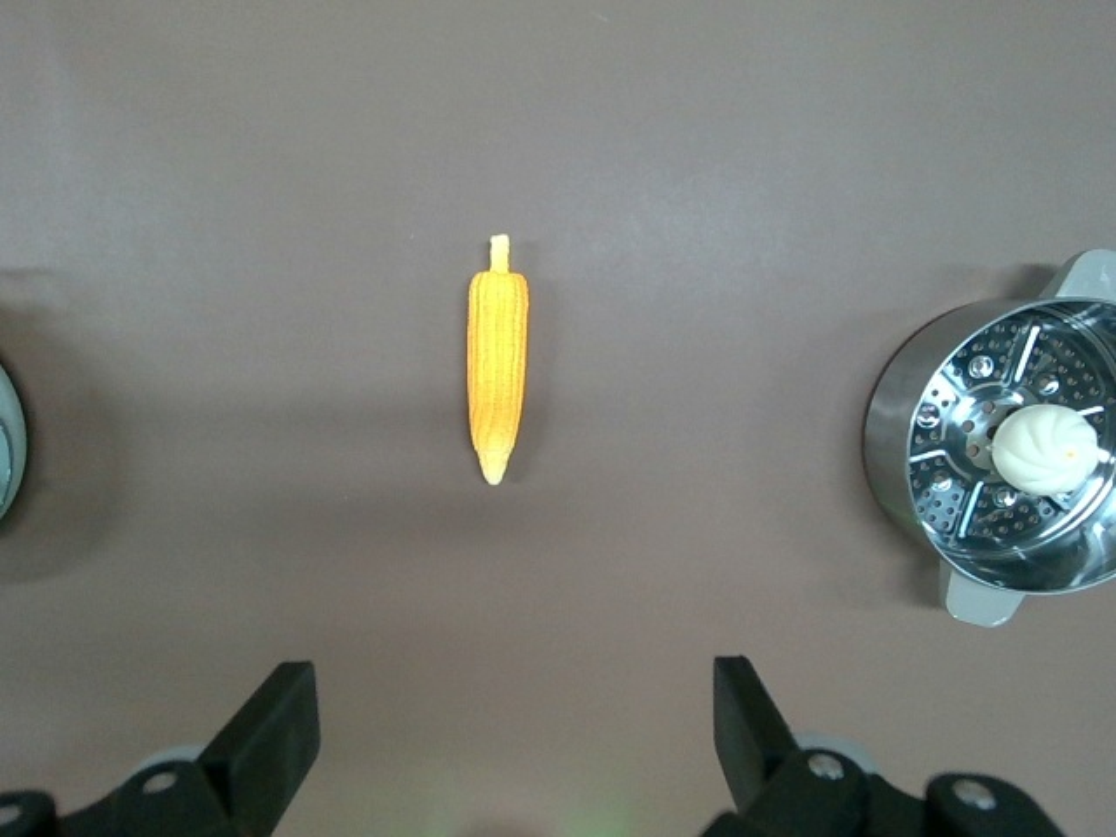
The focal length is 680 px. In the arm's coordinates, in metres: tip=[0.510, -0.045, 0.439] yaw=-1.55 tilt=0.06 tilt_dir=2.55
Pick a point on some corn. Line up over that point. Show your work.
Corn: at (497, 292)
Where the gripper would land: (560, 409)
Offset right in the image ≈ -0.048 m
Offset up in the image ≈ 0.101 m
Image right, in the arm's axes = (cos(yaw), sin(yaw)) = (cos(-1.55), sin(-1.55)) = (0.021, -1.000)
Image up, in the arm's axes = (-sin(yaw), cos(yaw)) = (1.000, 0.021)
Move = offset right × image right + offset up × image up = -0.048 × (0.021, -1.000) + 0.101 × (1.000, 0.021) = (0.100, 0.050) m
Target = tip + move = (0.510, -0.045) + (0.100, 0.050) = (0.610, 0.005) m
Length of the move = √(0.100² + 0.050²) = 0.112 m
Lined up before moving (within 0.02 m)? 0.112 ≥ 0.02, so no
